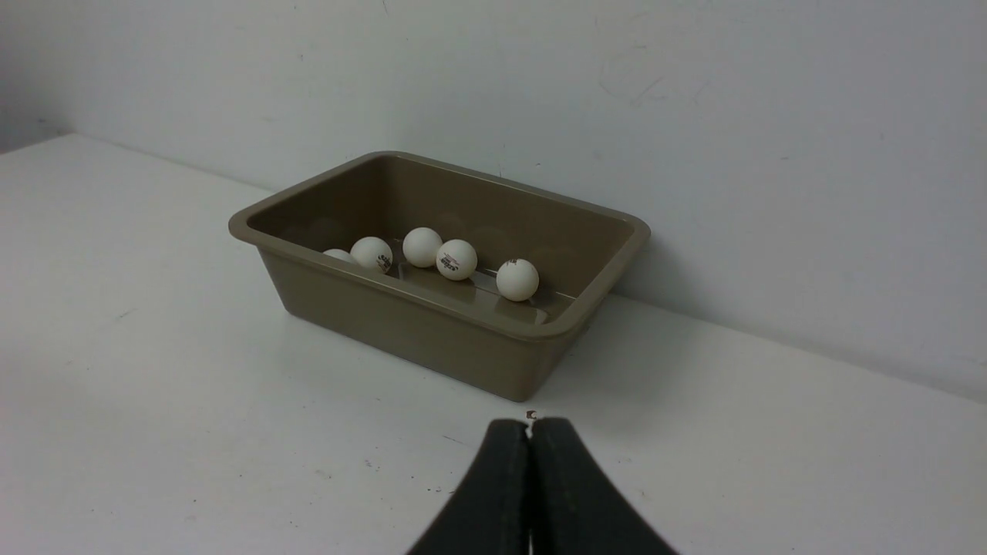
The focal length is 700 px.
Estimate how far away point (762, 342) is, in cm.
64.2
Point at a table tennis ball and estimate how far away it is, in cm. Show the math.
Position in the image: (457, 253)
Edges: (456, 239), (456, 280)
Apparent size = 280 - 239 = 41 px
Actual size ≈ 4.0 cm
Distance = focal length · actual size / apparent size = 700 · 4.0 / 41 = 68.3 cm
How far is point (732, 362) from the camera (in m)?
0.61
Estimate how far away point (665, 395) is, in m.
0.56
